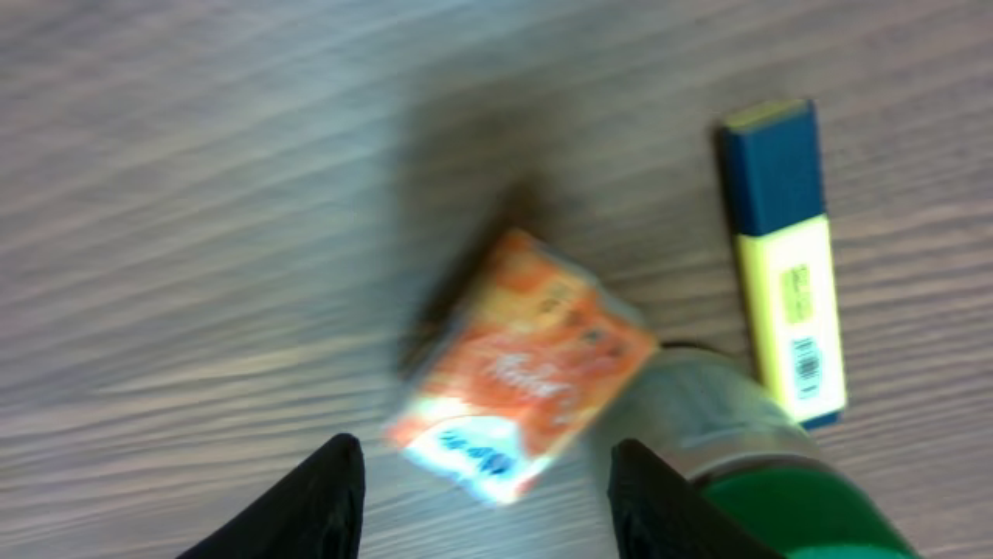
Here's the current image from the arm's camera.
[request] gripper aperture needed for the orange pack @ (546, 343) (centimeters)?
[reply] 5.0 centimeters
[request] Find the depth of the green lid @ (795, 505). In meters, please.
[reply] 0.116 meters
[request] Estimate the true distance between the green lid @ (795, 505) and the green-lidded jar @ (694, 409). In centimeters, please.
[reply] 3.9 centimeters
